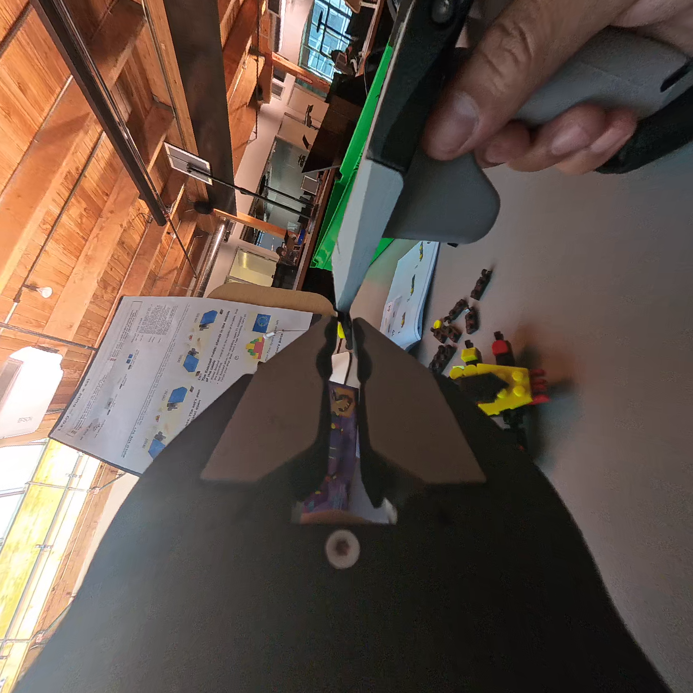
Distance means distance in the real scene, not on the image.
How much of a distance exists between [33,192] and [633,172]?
427.7 centimetres

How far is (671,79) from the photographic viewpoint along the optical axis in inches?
4.04

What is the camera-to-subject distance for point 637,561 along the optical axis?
9.6cm

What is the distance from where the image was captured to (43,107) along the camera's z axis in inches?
110.60

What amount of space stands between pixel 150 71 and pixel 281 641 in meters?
6.11

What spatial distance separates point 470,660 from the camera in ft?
0.13

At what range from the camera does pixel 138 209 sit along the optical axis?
4852mm

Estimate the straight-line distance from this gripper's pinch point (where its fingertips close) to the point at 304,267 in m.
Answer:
1.79

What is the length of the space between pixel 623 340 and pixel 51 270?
505.0cm

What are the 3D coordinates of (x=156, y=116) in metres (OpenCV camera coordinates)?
(-2.885, -3.492, 4.405)

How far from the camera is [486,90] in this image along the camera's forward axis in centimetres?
8.8

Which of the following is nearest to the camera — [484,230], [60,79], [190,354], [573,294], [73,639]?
[73,639]

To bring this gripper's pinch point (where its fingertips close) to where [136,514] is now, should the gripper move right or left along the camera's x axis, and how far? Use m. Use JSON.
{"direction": "left", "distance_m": 0.042}

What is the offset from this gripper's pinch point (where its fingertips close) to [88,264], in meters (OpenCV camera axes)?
(-3.435, -1.074, 3.721)

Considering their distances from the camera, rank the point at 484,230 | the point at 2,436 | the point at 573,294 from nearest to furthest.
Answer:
the point at 484,230, the point at 573,294, the point at 2,436

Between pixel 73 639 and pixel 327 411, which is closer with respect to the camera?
pixel 73 639

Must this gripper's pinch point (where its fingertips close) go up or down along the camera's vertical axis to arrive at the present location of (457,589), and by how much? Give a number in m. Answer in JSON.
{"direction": "down", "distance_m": 0.053}

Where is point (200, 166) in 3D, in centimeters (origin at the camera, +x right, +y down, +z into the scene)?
(-108.3, -133.9, 216.3)

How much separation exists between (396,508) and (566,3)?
14.0 cm

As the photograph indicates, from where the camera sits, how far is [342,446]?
0.34m

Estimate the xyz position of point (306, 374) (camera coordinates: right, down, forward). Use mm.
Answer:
(-13, 9, 95)

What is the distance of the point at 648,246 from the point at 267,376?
0.16 meters

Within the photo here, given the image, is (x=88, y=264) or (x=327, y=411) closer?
(x=327, y=411)

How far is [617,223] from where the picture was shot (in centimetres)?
13.4

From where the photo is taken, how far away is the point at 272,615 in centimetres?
4.3

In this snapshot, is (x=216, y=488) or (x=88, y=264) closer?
(x=216, y=488)

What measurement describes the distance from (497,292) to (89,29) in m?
5.15
